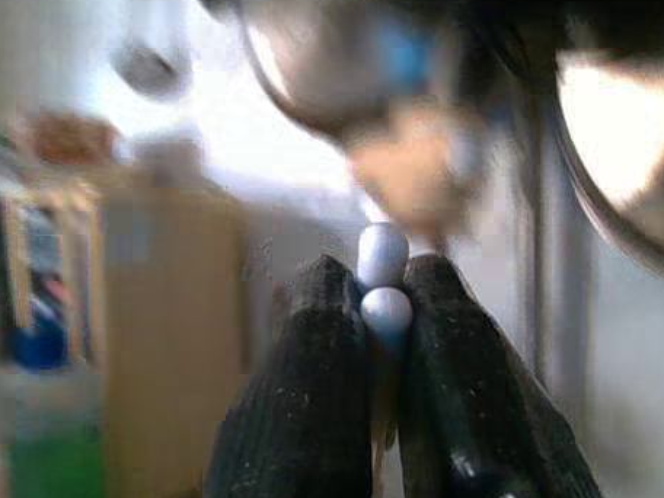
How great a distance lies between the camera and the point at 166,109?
2.088 ft

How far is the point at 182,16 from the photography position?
0.601 m

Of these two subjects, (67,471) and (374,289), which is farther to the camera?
(67,471)

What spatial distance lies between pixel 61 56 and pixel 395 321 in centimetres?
79.3

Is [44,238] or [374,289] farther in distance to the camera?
[44,238]

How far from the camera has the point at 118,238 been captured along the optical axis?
44.4 centimetres

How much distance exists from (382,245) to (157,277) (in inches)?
16.18

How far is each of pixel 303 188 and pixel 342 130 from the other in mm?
159

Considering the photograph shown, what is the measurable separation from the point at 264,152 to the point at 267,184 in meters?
0.030

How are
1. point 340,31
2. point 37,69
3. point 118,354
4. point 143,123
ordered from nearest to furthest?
point 340,31 → point 118,354 → point 143,123 → point 37,69

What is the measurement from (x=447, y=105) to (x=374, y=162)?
0.040 metres

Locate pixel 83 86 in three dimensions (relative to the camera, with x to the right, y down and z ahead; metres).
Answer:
(-0.306, -0.200, 0.720)

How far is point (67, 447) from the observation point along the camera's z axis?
0.375 metres

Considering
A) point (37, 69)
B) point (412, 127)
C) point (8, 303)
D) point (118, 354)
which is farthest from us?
point (37, 69)

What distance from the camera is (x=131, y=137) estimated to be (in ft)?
2.202

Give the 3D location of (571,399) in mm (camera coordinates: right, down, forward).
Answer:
(167, 105, 417)

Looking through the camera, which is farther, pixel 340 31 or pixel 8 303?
pixel 8 303

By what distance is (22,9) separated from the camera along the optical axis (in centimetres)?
79.1

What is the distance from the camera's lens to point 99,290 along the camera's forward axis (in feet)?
1.429

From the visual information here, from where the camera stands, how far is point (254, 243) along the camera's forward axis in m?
0.583

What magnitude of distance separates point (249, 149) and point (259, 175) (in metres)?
0.028

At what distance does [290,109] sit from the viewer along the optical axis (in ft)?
1.314

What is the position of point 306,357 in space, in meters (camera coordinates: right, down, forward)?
(-0.003, 0.013, 0.068)
